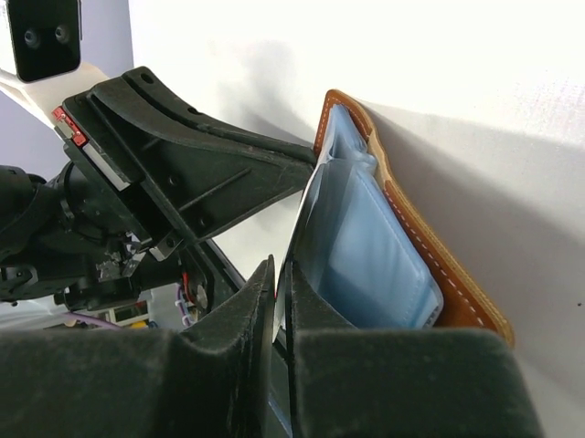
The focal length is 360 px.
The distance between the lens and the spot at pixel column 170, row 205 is 19.7 centimetres.
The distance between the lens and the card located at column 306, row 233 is 15.1 centimetres.
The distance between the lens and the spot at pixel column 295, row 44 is 20.5 centimetres.
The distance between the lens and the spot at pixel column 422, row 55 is 13.9 centimetres.
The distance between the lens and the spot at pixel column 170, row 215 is 20.1 centimetres.
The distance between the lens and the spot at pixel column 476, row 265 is 13.7 centimetres.
